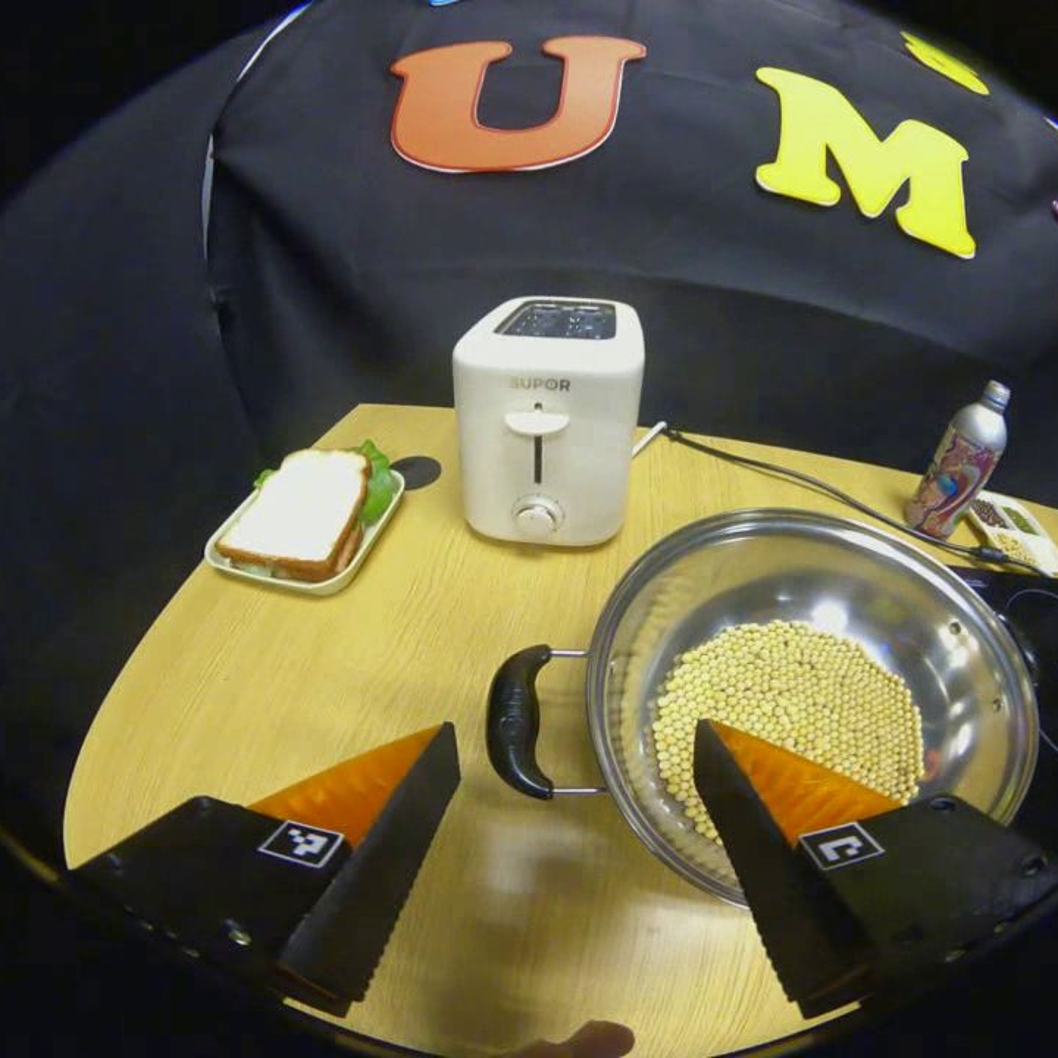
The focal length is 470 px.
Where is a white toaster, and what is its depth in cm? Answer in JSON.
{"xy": [551, 354], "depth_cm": 25.3}
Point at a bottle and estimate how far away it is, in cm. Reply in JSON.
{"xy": [969, 450], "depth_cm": 31.7}
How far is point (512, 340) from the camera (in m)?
0.27
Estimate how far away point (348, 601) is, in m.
0.28
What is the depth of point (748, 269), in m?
0.46
